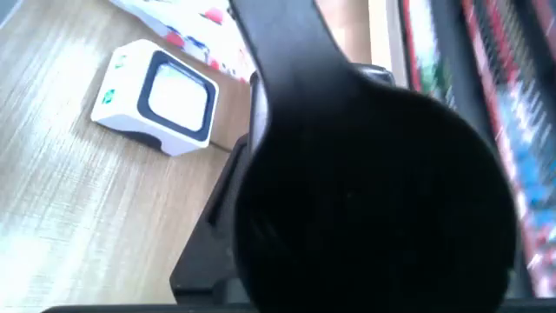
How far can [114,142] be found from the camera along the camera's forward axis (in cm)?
31.1

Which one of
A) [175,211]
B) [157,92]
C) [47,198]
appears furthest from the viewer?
[175,211]

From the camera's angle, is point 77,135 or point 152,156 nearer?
point 77,135

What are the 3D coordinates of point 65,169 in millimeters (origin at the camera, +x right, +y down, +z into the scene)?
(-201, 15, 267)

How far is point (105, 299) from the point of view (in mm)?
282

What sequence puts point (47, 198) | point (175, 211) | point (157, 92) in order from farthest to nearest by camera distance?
point (175, 211) → point (157, 92) → point (47, 198)

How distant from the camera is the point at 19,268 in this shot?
0.230 metres

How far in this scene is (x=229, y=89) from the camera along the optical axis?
19.87 inches

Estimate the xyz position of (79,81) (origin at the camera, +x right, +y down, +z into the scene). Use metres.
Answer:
(-0.202, -0.075, 0.287)

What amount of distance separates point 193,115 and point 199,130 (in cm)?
2.0

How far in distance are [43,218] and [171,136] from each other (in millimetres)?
137

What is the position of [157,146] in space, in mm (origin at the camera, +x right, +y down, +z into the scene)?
(-146, -10, 346)

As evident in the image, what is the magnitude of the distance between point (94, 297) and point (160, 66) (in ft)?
0.804

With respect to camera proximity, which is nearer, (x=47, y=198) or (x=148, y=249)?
(x=47, y=198)

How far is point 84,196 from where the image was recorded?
27.8cm

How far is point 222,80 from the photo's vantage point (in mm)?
489

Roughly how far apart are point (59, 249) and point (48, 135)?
0.105 m

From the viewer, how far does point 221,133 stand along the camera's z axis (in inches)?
18.35

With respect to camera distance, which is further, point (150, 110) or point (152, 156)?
point (152, 156)

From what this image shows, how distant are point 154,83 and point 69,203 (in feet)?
0.470

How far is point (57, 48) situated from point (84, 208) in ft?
0.520

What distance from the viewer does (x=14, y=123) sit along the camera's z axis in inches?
9.38

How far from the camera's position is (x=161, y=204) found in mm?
352
